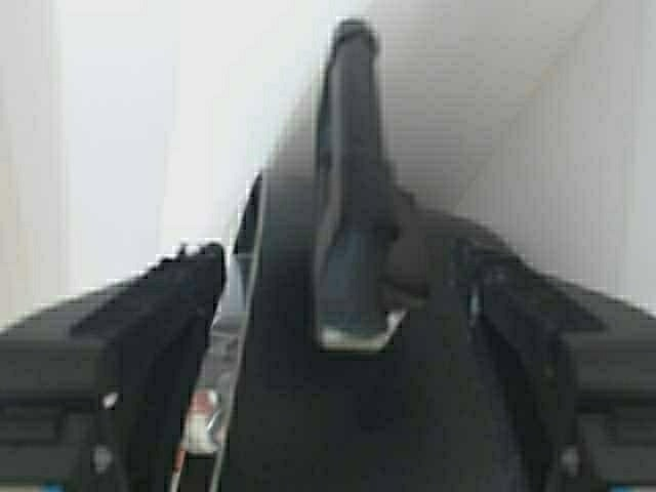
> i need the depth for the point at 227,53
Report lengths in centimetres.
Roughly 27.2 centimetres
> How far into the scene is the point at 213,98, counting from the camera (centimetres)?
Roughly 29.2 centimetres
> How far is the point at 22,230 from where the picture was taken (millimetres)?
Roughly 400 millimetres
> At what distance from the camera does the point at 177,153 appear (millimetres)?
Roughly 329 millimetres
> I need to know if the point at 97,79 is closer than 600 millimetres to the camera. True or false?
True
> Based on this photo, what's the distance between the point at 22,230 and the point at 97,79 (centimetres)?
Roughly 14.8 centimetres
